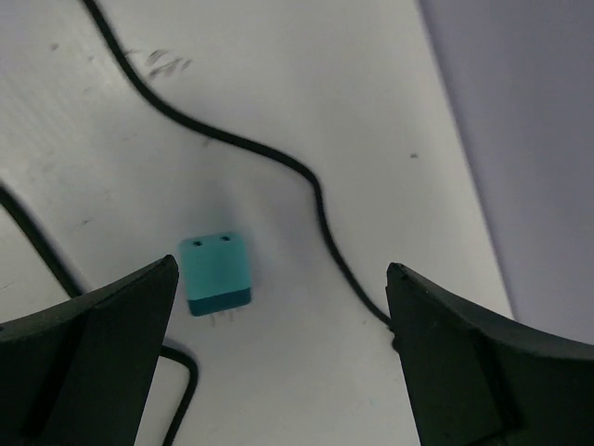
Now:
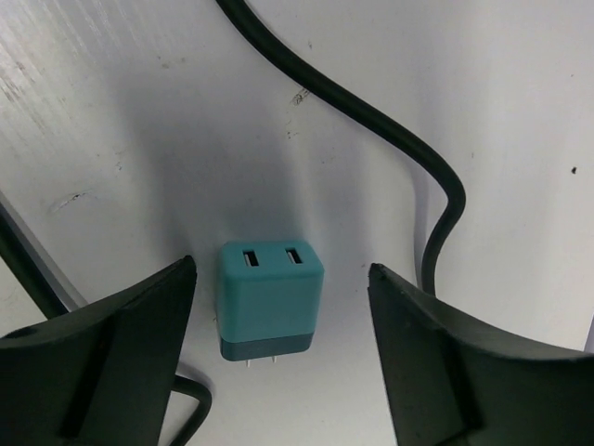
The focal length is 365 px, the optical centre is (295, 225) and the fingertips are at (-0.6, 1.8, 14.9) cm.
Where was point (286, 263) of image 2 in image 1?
[219, 241]
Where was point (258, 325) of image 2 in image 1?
[209, 285]
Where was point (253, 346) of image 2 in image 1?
[210, 302]
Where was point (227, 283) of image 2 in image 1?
[183, 259]
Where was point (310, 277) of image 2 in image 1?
[234, 246]
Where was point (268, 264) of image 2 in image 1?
[207, 243]
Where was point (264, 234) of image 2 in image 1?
[207, 231]
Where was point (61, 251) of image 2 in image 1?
[79, 257]
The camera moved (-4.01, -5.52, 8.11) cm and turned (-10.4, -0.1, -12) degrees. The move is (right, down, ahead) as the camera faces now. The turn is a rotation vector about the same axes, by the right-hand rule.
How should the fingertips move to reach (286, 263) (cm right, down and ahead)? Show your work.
In image 1: (219, 241)
Lens distortion: small
Without the rotation = (219, 241) rotated by (10.4, 0.1, 12) degrees = (224, 159)
Disparity in y = 159 - 263 = -104 px
Pixels from centre = 159 - 225 = -66 px
Depth = (focal length * move down - pixels from centre * move ahead) / disparity = (365 * (-5.52) - (-66) * 8.11) / (-104) = (-2014.8 - (-535.26)) / (-104) = -1479.54 / (-104) = 14.2 cm
Right of the camera = (x - centre x) * depth / focal length = (286 - 295) * 14.2 / 365 = -0.4 cm
Down from the camera = (y - centre y) * depth / focal length = (263 - 225) * 14.2 / 365 = 1.5 cm
Offset = (right, down, depth) - fingertips = (-0.4, 1.5, 14.2) - (-0.6, 1.8, 14.9) = (0.2, -0.3, -0.7) cm
Between the fingers? yes
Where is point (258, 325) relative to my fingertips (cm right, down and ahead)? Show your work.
In image 1: (209, 285)
Lens distortion: small
Without the rotation = (209, 285) rotated by (10.4, 0.1, 12) degrees = (207, 200)
Disparity in y = 200 - 325 = -125 px
Pixels from centre = 200 - 225 = -25 px
Depth = (focal length * move down - pixels from centre * move ahead) / disparity = (365 * (-5.52) - (-25) * 8.11) / (-125) = (-2014.8 - (-202.75)) / (-125) = -1812.05 / (-125) = 14.5 cm
Right of the camera = (x - centre x) * depth / focal length = (258 - 295) * 14.5 / 365 = -1.5 cm
Down from the camera = (y - centre y) * depth / focal length = (325 - 225) * 14.5 / 365 = 4.0 cm
Offset = (right, down, depth) - fingertips = (-1.5, 4.0, 14.5) - (-0.6, 1.8, 14.9) = (-0.9, 2.2, -0.4) cm
Between the fingers? maybe
